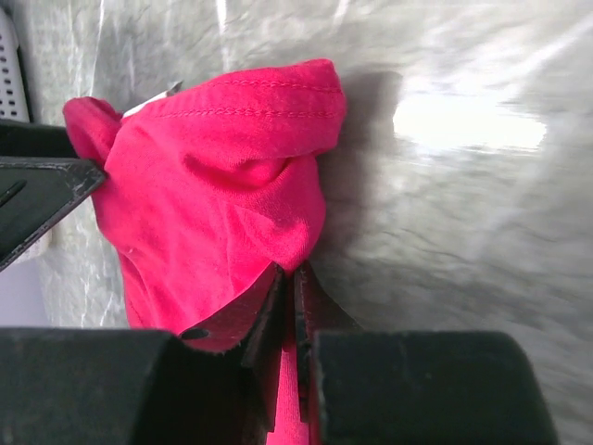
how far is the surface at (539, 212) from the surface at (321, 100) in real life
A rough figure will do. Say it as you would aloud.
=> Six centimetres
How far away does the surface at (73, 22) sit from the point where this was shot? A rough figure will do. Say it as you would aloud.
=> Twenty-eight centimetres
Tell me the distance from the viewpoint to the surface at (539, 212). A rough figure will do. Say it as you would aloud.
=> Nine centimetres
Please tell me the depth of the surface at (574, 299) as seen from the camera. A rough figure will do. Say it as you would aloud.
=> Nine centimetres
Can you tell me which is farther away, the surface at (413, 211) or the surface at (444, 347)?
=> The surface at (413, 211)
how about the surface at (71, 209), is it farther than 10 centimetres from the camera
(Y/N)
=> Y
